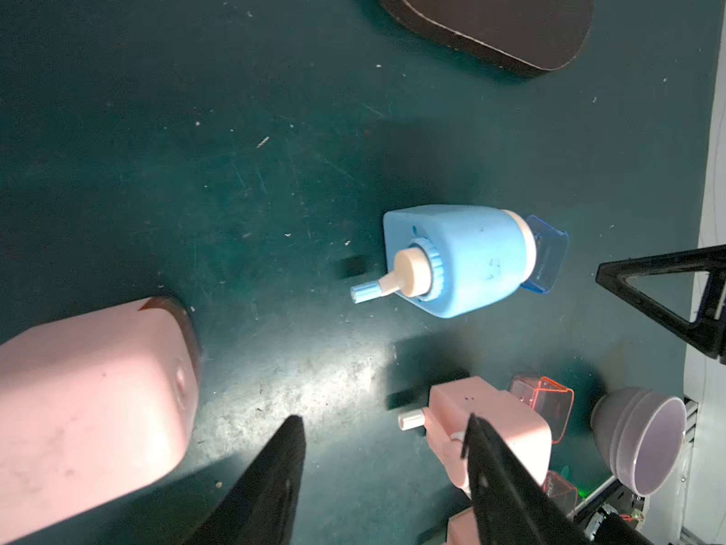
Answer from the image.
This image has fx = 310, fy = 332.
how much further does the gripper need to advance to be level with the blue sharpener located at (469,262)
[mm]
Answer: about 80 mm
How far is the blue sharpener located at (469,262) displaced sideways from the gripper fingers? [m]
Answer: 0.043 m right
